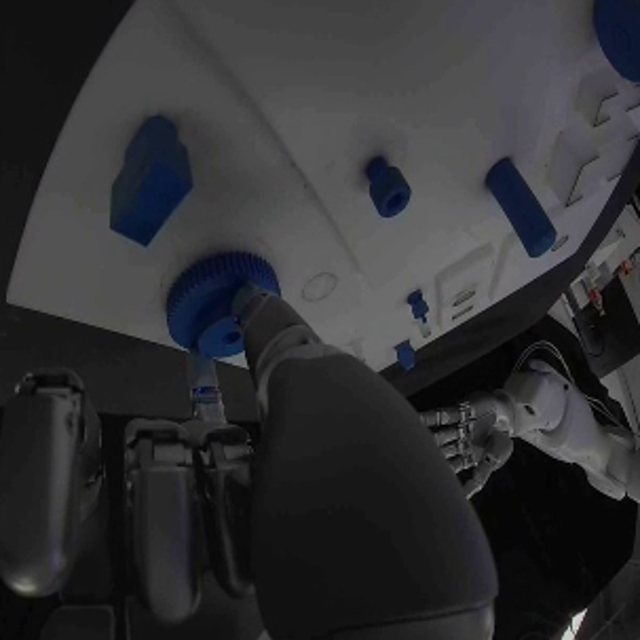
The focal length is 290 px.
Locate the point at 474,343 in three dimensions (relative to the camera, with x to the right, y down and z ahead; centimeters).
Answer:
(29.8, 2.5, 51.2)

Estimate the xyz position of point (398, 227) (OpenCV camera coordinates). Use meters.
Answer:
(0.038, -0.037, 0.137)

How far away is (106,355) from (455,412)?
41.0cm

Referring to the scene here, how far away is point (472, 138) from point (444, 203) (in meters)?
0.032

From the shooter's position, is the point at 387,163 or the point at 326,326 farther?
the point at 326,326

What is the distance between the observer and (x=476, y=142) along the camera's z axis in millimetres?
107

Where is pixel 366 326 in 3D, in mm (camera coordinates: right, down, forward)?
(41, 4, 251)

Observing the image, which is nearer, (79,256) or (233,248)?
(79,256)

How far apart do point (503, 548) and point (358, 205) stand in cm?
111.6

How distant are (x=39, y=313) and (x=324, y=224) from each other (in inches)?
5.69

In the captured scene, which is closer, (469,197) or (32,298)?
(32,298)

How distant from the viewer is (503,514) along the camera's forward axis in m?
0.814

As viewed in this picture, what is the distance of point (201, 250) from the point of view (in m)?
0.118

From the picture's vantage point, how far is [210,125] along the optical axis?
81 millimetres

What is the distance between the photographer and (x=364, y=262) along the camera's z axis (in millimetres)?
150

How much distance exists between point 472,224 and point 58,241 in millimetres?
202

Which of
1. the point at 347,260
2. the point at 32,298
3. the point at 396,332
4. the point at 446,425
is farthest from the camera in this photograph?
the point at 446,425

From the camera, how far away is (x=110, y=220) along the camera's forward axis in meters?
0.062

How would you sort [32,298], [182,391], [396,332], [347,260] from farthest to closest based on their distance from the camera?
1. [396,332]
2. [182,391]
3. [347,260]
4. [32,298]

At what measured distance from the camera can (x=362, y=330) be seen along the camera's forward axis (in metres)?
0.254

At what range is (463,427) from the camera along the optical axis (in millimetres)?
376

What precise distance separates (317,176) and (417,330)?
0.247 meters

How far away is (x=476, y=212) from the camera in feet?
0.482
